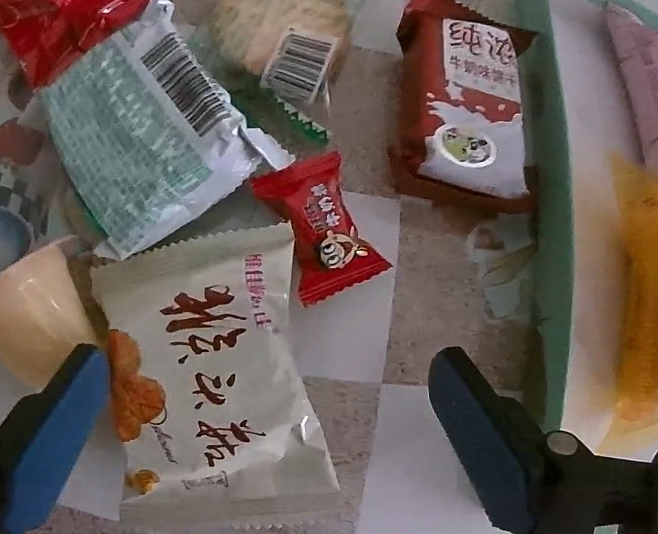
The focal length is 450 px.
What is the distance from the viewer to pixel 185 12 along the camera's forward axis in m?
0.151

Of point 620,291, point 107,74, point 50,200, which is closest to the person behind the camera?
point 107,74

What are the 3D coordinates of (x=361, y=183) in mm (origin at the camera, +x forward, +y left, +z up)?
(150, -11, 28)

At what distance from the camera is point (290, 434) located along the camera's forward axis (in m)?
0.121

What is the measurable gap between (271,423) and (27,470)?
0.226ft

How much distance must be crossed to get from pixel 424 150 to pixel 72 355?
4.34 inches

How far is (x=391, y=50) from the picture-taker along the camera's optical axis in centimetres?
16.2

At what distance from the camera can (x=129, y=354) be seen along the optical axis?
110 mm

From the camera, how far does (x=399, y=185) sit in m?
0.146

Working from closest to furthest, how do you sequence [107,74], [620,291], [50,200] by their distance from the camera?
[107,74]
[50,200]
[620,291]

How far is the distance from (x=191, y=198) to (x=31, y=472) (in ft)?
0.265

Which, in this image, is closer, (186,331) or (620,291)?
(186,331)

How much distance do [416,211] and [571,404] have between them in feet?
0.315

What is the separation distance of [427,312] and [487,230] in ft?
0.124

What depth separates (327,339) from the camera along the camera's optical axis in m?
0.140

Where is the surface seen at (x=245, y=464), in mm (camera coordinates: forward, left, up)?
(116, 22, -56)

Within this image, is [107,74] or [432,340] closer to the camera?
[107,74]

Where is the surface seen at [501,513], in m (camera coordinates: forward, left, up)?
(0.073, -0.034, -0.047)

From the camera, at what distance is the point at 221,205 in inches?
5.55

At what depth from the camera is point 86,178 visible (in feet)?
0.359

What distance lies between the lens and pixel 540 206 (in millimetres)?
154

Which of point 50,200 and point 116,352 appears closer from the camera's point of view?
point 116,352

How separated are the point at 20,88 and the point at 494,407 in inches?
7.48
